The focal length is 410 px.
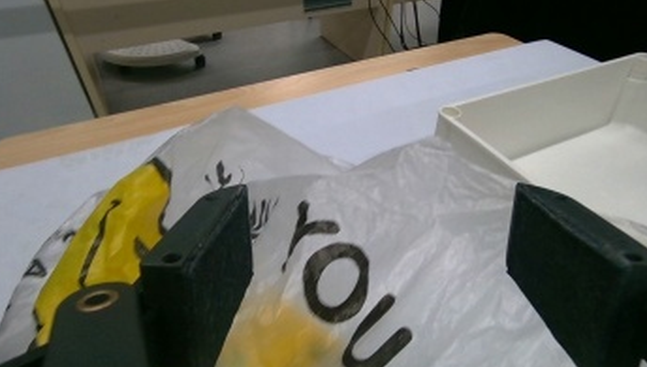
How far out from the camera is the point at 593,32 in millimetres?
1061

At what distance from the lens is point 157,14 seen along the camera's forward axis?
4.385ft

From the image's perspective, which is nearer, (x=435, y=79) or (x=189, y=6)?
(x=435, y=79)

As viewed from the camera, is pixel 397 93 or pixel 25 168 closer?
pixel 25 168

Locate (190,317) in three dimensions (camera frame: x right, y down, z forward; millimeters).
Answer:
(-22, 23, 69)

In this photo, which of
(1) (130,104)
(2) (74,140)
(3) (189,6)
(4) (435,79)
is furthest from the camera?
(1) (130,104)

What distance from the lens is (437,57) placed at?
25.14 inches

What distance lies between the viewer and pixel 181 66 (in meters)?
1.896

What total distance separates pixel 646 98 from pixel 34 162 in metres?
0.651

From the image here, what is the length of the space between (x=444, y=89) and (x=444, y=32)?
3.789 feet

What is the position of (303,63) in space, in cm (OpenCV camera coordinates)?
(-9.1, -56.7, 193.4)

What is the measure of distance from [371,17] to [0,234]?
1.622 metres

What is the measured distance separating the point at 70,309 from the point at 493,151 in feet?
0.935

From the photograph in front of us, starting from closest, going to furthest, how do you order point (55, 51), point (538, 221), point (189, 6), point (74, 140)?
point (538, 221) < point (74, 140) < point (55, 51) < point (189, 6)

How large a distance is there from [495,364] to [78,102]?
145.1cm

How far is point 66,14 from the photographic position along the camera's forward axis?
122.8 cm

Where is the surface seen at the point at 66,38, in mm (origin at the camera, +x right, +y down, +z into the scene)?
(-768, -434, 1249)

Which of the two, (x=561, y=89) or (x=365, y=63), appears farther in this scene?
(x=365, y=63)

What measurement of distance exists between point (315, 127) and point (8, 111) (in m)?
1.244

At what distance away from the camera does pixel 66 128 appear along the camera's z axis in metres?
0.488

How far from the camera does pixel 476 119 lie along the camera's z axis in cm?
36.1

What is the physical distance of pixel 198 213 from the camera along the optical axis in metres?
0.087

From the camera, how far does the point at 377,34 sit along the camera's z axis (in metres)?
1.728
